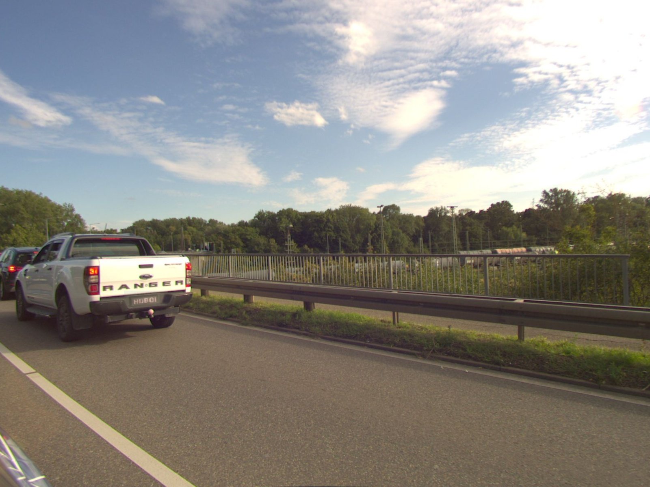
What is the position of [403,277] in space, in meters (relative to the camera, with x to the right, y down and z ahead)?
(2.14, 0.91, 11.08)

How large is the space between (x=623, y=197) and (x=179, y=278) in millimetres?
13213

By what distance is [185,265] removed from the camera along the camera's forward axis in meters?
7.10

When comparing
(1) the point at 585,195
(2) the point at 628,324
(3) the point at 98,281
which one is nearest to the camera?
(2) the point at 628,324

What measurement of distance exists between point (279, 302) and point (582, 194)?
32.1ft

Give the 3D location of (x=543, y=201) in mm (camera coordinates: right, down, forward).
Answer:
(6888, -1304, 12782)

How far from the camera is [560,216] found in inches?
488

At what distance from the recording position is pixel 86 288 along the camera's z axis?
6091 mm

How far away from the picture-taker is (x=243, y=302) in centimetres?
955

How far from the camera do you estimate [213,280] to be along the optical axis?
9.80 meters

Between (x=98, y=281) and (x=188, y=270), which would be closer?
(x=98, y=281)

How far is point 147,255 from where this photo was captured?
22.0 ft

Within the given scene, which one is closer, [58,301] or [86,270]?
[86,270]

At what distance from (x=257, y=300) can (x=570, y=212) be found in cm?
927

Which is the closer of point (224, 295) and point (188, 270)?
point (188, 270)

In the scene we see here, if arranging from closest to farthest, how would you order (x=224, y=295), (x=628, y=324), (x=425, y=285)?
(x=628, y=324) → (x=425, y=285) → (x=224, y=295)

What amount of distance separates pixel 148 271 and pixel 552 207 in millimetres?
11548

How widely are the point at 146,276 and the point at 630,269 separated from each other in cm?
839

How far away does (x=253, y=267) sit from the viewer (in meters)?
13.8

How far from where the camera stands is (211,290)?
9.72 m

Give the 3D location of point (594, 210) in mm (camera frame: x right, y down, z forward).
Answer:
(7935, -951, 11933)

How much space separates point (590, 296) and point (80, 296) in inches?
337

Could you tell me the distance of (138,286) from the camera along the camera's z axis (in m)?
6.51
